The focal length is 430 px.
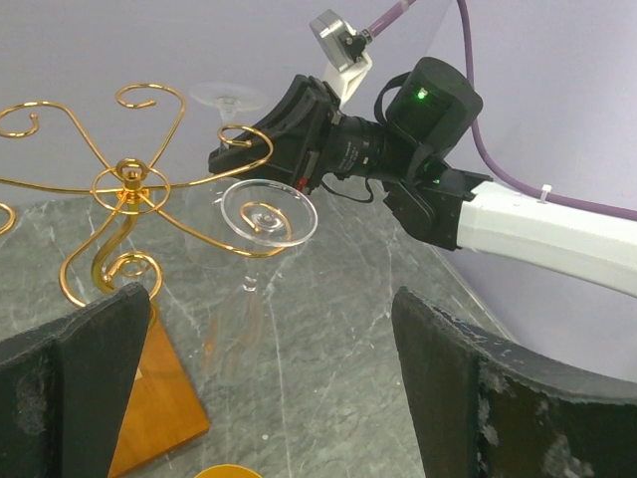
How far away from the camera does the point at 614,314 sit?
2.257 ft

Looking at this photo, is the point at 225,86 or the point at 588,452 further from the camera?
the point at 225,86

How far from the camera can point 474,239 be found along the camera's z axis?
1.310ft

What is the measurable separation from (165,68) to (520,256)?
540 millimetres

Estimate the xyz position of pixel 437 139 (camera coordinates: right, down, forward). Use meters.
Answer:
(0.110, -0.092, 0.409)

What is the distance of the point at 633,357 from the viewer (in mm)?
678

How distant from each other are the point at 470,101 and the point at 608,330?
51.6 cm

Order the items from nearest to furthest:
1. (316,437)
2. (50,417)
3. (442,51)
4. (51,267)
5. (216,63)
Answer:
(50,417)
(316,437)
(51,267)
(216,63)
(442,51)

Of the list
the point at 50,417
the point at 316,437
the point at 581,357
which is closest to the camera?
the point at 50,417

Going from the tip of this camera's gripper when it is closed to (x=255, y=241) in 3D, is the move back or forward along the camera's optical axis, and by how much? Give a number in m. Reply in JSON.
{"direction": "forward", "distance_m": 0.133}

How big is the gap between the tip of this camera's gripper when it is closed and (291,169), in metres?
0.27

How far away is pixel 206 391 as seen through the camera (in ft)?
1.79

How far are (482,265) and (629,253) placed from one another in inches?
21.28

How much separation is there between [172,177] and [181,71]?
213mm

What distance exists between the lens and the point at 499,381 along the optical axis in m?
0.08

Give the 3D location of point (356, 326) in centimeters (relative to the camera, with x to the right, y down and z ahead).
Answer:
(6.0, 14.0, 69.8)

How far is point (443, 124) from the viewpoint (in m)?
0.40

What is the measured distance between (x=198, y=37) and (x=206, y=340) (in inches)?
17.28

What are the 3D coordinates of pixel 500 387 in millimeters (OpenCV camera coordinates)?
(31, 26, 77)

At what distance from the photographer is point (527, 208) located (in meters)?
0.37

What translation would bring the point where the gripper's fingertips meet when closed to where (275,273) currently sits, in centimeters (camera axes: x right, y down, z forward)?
(-5.7, 3.9, 57.2)

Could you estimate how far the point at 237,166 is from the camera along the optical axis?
40.4 cm

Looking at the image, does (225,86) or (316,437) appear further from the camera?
(225,86)

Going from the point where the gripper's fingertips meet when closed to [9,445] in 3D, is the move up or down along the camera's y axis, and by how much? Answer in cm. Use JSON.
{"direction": "down", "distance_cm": 1.8}

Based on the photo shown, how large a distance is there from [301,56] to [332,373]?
522 mm

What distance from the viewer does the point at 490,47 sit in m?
0.77

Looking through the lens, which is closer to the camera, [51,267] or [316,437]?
[316,437]
